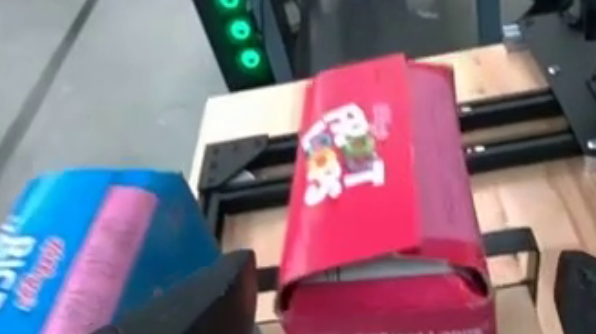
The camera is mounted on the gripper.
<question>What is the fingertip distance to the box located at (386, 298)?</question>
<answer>About 0.006 m.</answer>
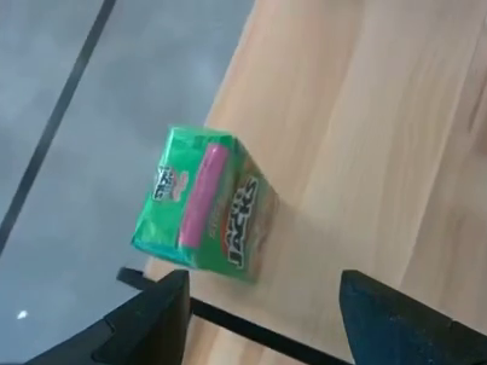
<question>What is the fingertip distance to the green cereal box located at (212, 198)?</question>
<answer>About 0.099 m.</answer>
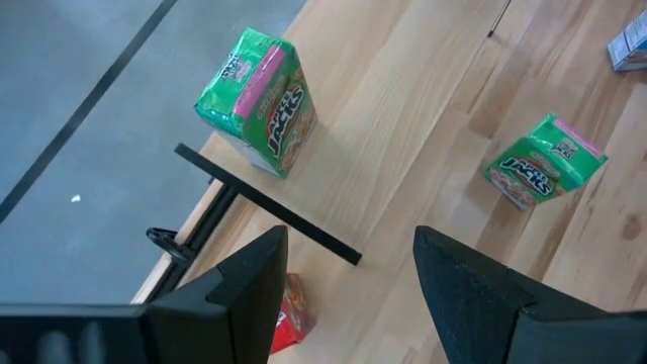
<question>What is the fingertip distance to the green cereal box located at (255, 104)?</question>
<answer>About 0.141 m.</answer>
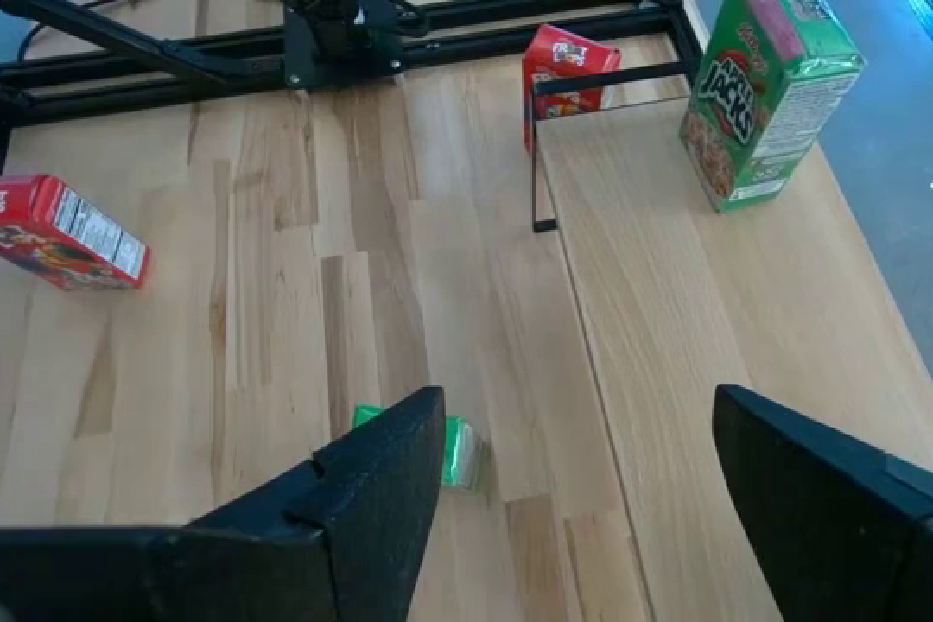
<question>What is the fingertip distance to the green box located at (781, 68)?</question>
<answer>About 0.241 m.</answer>
